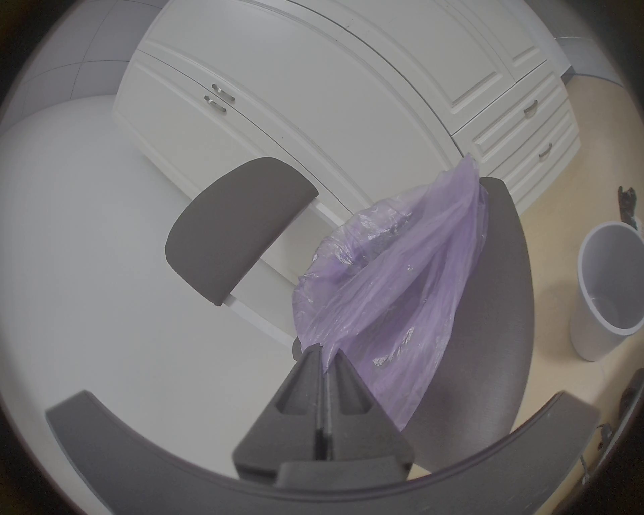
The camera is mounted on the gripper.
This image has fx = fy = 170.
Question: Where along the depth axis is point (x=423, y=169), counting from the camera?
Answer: 44.6 cm

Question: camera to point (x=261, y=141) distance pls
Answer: 45.9 cm

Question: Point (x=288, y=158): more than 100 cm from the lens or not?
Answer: no

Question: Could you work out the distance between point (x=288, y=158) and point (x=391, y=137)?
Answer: 30.9 cm

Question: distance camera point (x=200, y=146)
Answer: 47.2 cm

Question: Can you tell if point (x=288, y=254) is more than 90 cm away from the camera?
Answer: no

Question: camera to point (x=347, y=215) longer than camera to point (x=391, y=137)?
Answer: yes

